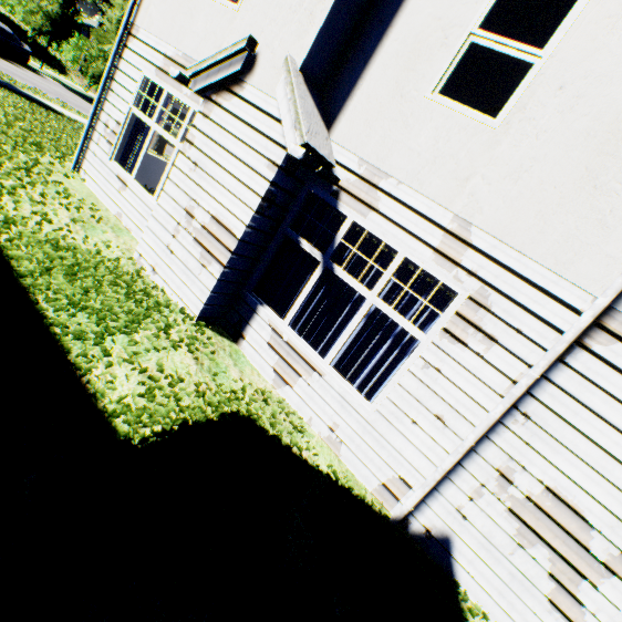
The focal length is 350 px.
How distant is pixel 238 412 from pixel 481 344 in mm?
3003

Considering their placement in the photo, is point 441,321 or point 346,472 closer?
point 441,321

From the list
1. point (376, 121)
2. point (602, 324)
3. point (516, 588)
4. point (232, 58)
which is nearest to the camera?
point (602, 324)

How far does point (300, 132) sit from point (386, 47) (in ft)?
5.69

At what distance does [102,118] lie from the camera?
8339mm

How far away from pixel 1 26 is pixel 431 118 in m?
34.0

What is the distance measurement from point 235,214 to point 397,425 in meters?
3.76

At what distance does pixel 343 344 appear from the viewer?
5036 millimetres

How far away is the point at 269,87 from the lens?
507 cm

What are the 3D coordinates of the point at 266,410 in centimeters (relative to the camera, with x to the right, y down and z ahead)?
(-62, 139, 491)

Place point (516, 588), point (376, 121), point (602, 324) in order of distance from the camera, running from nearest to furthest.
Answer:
point (602, 324), point (516, 588), point (376, 121)

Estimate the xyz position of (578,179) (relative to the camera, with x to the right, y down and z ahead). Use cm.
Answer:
(278, -136, 365)

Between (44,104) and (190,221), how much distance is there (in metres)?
20.7

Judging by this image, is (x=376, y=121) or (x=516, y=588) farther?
(x=376, y=121)

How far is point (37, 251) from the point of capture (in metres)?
4.93

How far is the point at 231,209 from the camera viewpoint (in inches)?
211

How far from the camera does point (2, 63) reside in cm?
2303

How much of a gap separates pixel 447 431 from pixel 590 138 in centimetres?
349

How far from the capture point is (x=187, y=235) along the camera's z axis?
583cm

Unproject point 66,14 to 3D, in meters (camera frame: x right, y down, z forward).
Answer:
(-17.57, -21.32, 27.16)

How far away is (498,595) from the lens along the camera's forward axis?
150 inches

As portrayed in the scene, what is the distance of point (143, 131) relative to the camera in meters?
7.95
